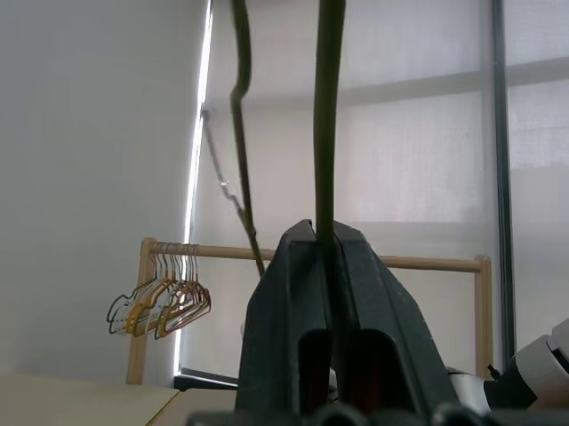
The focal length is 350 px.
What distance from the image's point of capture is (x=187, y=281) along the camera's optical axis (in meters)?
0.83

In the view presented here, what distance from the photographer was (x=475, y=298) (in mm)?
719

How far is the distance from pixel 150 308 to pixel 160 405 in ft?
0.61

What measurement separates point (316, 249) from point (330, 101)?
0.03m

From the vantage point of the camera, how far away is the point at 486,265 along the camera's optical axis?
718 millimetres

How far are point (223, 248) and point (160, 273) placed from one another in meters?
0.16

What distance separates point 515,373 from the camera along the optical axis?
0.32 meters

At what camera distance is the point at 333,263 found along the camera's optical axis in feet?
0.24

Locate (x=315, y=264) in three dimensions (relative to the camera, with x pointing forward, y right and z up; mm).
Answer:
(72, 7, -11)

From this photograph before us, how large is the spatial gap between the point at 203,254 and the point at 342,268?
0.79m

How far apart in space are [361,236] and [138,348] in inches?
32.09

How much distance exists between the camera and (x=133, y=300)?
727 mm

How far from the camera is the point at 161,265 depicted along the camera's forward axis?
82.2 centimetres

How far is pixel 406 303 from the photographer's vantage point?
0.217 ft

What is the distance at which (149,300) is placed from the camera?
0.74 m

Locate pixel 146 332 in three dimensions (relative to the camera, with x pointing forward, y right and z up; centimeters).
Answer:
(66.8, -26.5, -23.1)

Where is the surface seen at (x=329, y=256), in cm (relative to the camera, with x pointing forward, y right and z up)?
(7.7, 1.0, -0.9)
